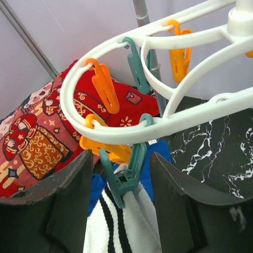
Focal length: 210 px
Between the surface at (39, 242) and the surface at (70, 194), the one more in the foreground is the surface at (39, 242).
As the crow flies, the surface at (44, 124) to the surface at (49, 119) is 1.9 cm.
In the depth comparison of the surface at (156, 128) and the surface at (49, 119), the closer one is the surface at (156, 128).
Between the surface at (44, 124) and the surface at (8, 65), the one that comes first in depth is the surface at (44, 124).
